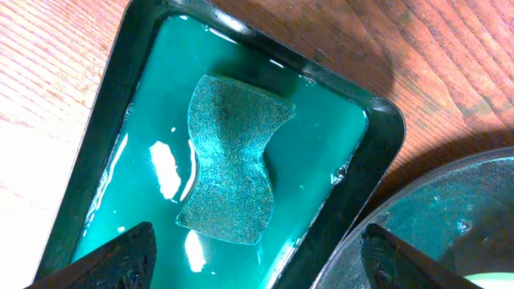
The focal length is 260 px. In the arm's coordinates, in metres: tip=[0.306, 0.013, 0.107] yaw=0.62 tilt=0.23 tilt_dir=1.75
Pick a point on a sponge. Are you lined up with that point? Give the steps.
Sponge: pixel (233, 156)
Spot straight below the gripper: (244, 160)
Offset right in the image ≈ -0.008 m
Offset up in the image ≈ 0.003 m
Image right, in the arm's axes = (cos(yaw), sin(yaw)) = (cos(0.62), sin(0.62)) = (0.814, 0.581)
Image up, in the arm's axes = (-sin(yaw), cos(yaw)) = (-0.581, 0.814)
Move = offset right × image right + offset up × image up = -0.008 × (0.814, 0.581) + 0.003 × (-0.581, 0.814) = (-0.008, -0.002) m
New position = tip + move = (0.306, 0.013) + (-0.008, -0.002) = (0.298, 0.011) m
Length of the move = √((-0.008)² + (-0.002)²) = 0.008 m
Lined up (within 0.02 m)? 0.008 < 0.02, so yes
